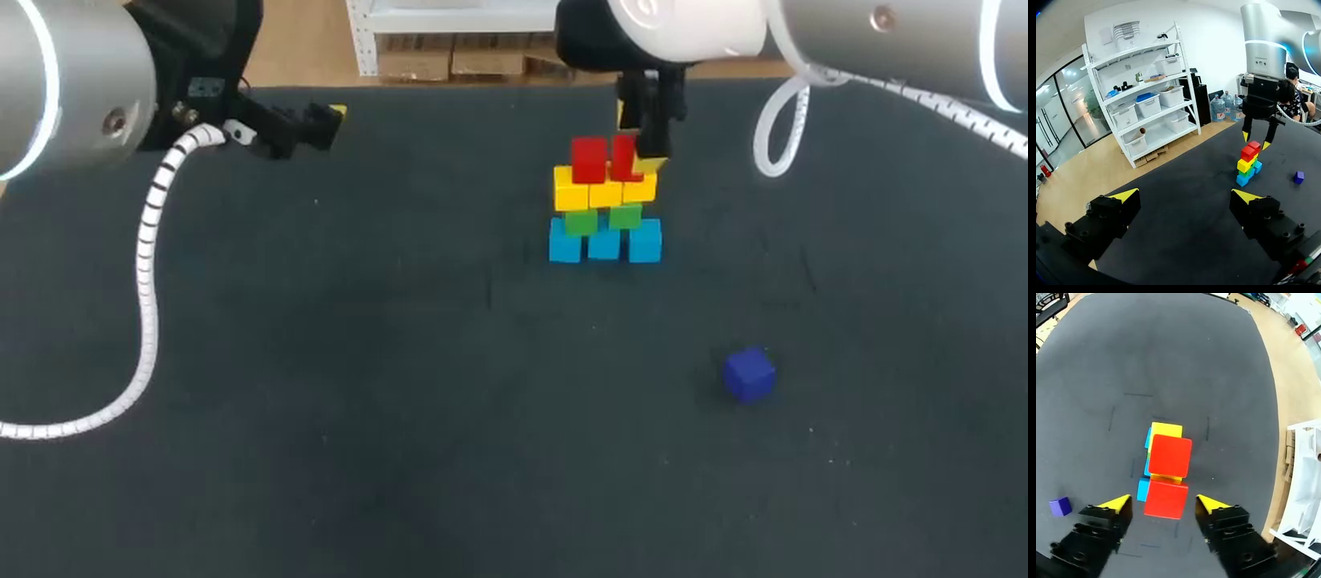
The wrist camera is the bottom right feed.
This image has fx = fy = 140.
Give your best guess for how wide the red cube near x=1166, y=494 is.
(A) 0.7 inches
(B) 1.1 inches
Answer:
B
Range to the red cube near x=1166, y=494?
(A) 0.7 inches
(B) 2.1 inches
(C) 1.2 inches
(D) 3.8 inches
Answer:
D
